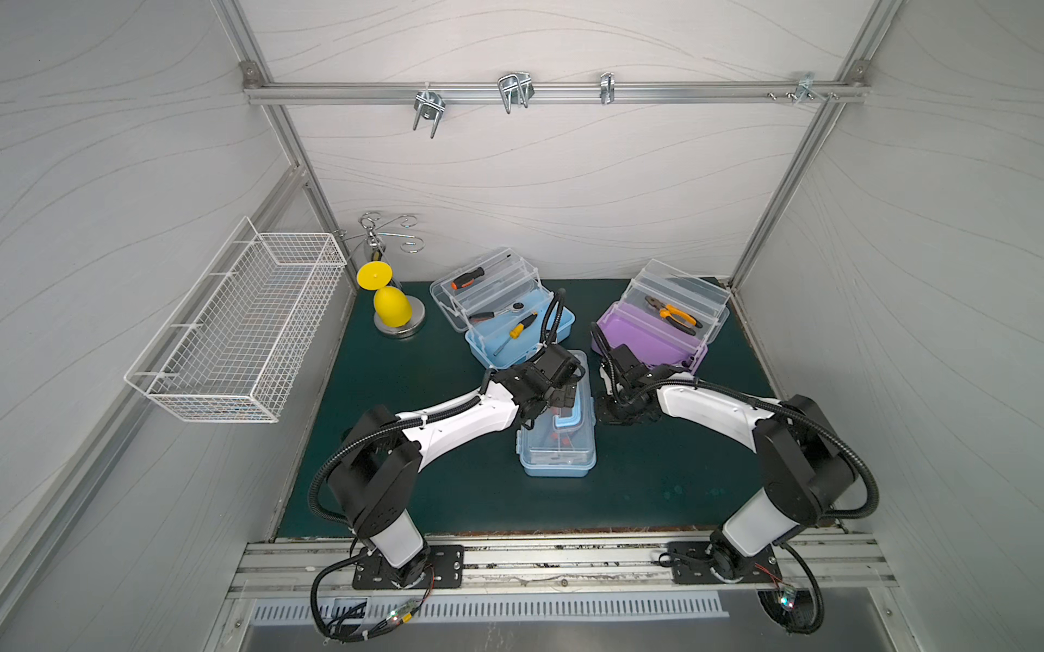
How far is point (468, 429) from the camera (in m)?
0.520
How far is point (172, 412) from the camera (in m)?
0.578
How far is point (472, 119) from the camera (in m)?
0.875
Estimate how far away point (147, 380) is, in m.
0.553
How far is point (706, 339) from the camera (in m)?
0.995
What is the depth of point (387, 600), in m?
0.714
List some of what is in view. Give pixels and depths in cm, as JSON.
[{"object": "orange black screwdriver in lid", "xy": [466, 280], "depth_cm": 103.0}, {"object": "wire hook rack", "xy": [371, 236], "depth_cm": 91.7}, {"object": "aluminium crossbar rail", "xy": [254, 91], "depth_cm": 77.8}, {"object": "small metal clamp", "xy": [607, 92], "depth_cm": 79.8}, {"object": "orange black pliers", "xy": [678, 318], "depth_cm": 106.6}, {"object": "white wire basket", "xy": [245, 341], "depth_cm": 70.0}]
